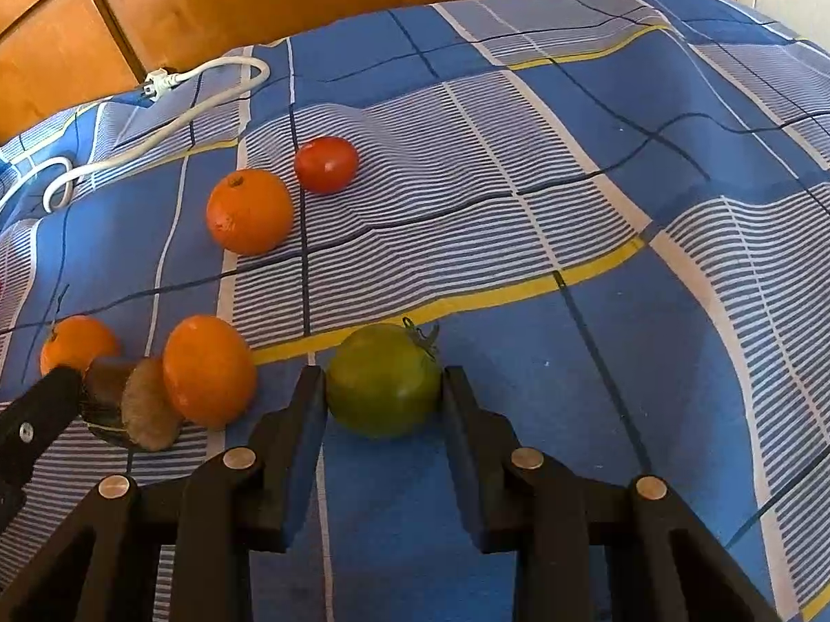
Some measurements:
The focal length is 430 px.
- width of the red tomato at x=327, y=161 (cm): 2.9
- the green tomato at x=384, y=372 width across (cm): 3.0
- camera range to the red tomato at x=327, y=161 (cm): 18.9
